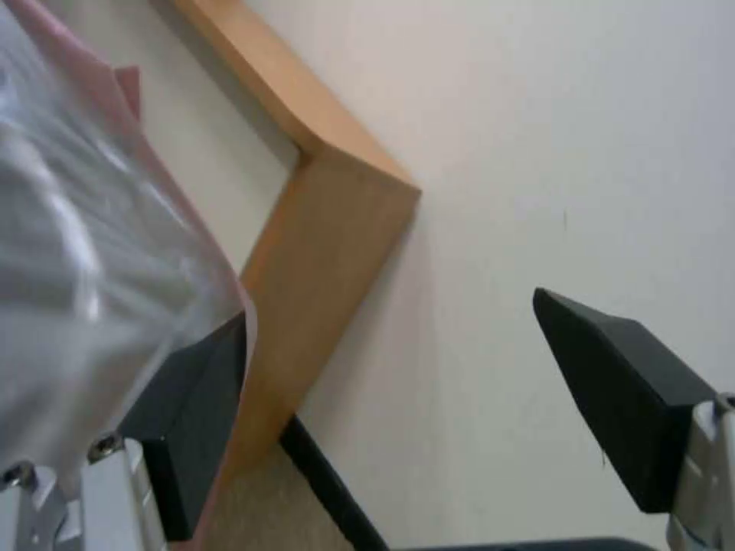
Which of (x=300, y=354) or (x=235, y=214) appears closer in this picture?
(x=235, y=214)

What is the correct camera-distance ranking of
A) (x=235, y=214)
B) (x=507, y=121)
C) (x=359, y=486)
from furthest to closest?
1. (x=359, y=486)
2. (x=507, y=121)
3. (x=235, y=214)

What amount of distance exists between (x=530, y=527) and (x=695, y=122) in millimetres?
443

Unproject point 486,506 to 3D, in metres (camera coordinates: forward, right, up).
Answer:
(0.552, 0.174, -0.258)

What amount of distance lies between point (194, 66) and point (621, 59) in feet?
1.609

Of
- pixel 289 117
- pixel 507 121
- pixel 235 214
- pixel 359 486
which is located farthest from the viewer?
pixel 359 486

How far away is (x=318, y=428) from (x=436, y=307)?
0.887 feet

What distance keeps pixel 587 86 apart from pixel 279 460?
632 millimetres

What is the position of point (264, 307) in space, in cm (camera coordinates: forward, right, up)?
(35.6, -10.0, -2.3)

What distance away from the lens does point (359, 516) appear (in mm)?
633

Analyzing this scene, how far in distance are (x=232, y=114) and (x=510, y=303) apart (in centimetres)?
40.2

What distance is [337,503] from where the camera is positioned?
0.644m

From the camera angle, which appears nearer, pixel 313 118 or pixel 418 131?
pixel 313 118

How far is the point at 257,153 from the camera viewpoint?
0.297 metres

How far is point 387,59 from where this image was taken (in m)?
0.576

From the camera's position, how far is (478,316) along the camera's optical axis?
1.781 feet

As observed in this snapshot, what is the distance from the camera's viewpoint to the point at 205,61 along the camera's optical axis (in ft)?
1.017

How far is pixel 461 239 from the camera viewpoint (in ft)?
1.795

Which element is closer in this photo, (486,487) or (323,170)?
(323,170)

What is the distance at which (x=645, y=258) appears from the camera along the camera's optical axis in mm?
462

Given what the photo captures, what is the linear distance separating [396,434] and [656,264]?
398mm

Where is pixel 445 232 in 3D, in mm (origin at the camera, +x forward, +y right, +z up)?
(555, 113, 48)

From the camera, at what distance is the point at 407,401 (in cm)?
59.2
